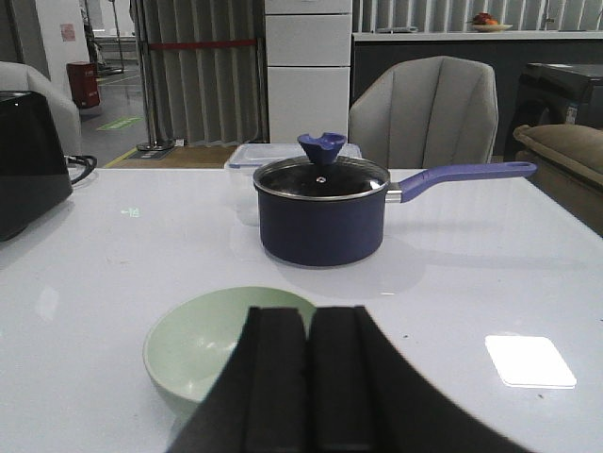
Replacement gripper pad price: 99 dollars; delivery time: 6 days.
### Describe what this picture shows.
A white table holds a light green bowl and a dark blue lidded pot with a long handle, with a dark gripper in the foreground and grey chairs behind.

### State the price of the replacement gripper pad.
The replacement gripper pad costs 99 dollars.

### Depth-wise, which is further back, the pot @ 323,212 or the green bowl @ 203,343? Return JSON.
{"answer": "pot"}

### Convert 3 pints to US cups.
3 US pints equal 6 US cups.

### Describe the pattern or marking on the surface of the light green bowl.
Plain, with no visible pattern

